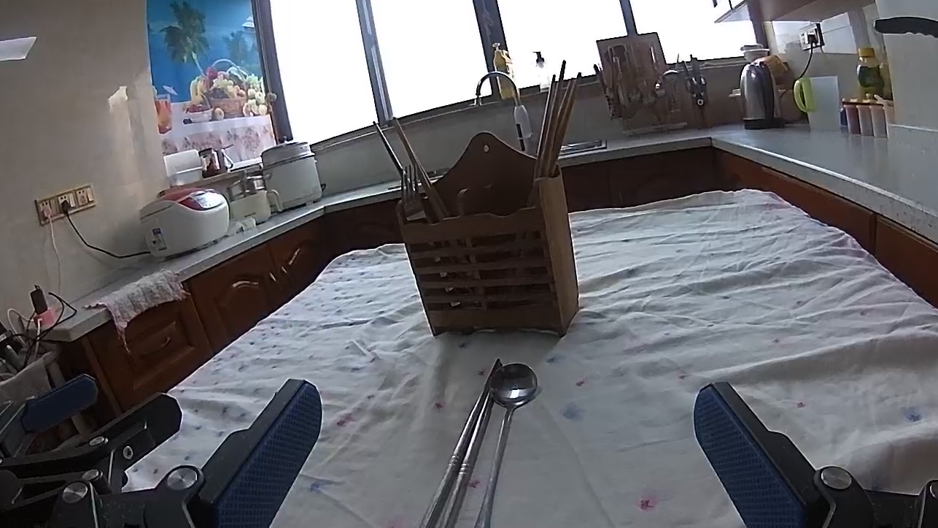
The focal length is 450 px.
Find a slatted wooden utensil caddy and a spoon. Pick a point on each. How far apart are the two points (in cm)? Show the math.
Slatted wooden utensil caddy: pixel (501, 266), depth ~ 40.1 cm
Spoon: pixel (513, 388), depth ~ 30.9 cm
Gap across the image ~ 8.4 cm
Depth gap = 40.1 - 30.9 = 9.2 cm
Straight-line distance = sqrt(gap across the image**2 + depth gap**2) = sqrt(8.4**2 + 9.2**2) = 12.5 cm
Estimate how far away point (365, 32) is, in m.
2.143
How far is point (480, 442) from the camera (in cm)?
27.3
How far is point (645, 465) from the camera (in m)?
0.221
